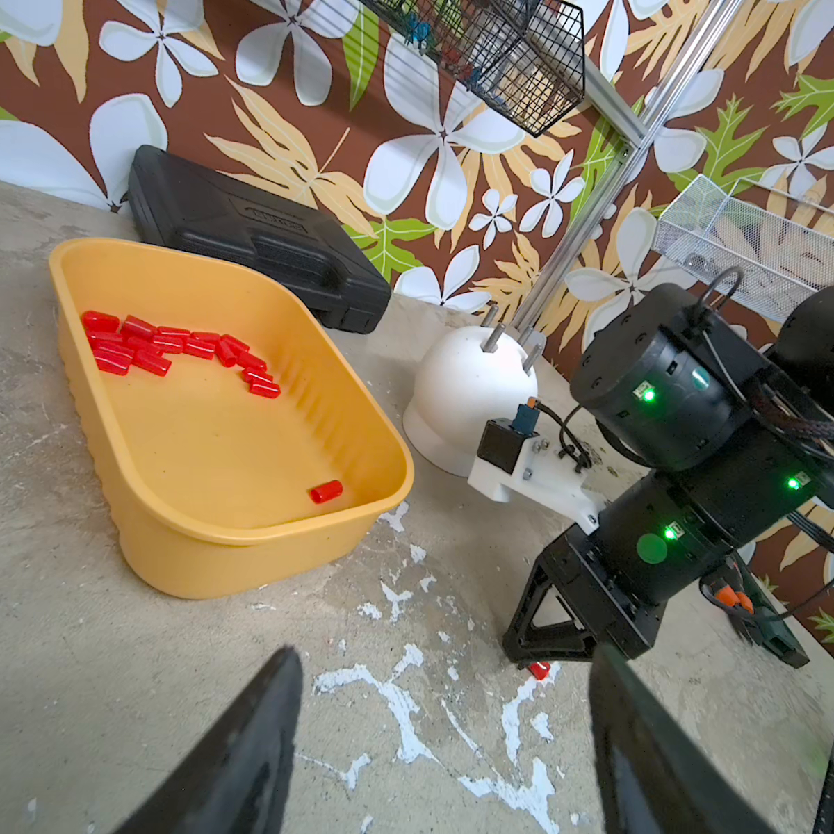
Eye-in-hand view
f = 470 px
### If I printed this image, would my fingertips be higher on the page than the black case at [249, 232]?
no

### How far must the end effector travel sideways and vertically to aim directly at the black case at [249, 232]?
191 millimeters left, 28 millimeters up

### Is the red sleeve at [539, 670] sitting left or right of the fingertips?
right

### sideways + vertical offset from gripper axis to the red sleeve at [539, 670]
60 millimeters right, 204 millimeters down

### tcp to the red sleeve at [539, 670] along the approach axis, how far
146 millimeters

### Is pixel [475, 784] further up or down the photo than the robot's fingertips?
down

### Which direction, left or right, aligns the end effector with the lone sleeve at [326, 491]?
left

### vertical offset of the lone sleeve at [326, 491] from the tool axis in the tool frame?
106 millimeters down

